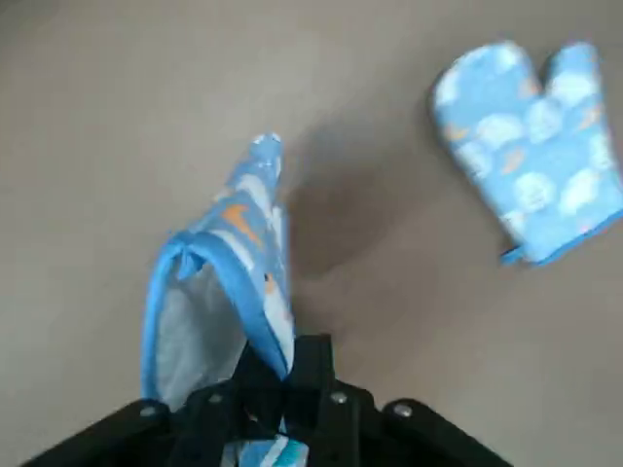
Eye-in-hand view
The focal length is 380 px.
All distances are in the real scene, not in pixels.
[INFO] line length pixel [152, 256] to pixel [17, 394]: 28cm.
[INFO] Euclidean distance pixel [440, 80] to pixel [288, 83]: 17cm.
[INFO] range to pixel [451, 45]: 40cm.
